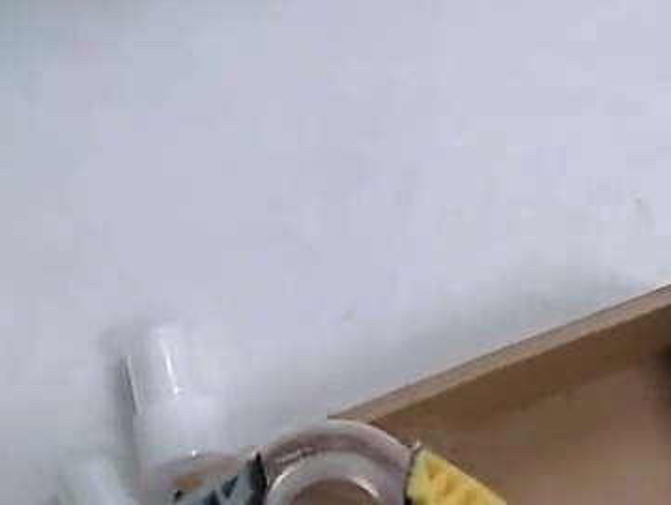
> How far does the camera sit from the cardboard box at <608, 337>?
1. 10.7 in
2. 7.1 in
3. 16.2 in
2. 7.1 in
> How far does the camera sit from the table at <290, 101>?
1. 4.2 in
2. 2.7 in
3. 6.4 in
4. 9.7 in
4. 9.7 in
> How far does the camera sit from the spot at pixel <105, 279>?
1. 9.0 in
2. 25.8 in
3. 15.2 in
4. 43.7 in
1. 9.0 in
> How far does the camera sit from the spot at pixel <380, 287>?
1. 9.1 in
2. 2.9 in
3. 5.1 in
1. 9.1 in
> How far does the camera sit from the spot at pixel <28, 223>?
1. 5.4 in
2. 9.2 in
2. 9.2 in
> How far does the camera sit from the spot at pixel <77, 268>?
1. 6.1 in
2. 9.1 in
2. 9.1 in
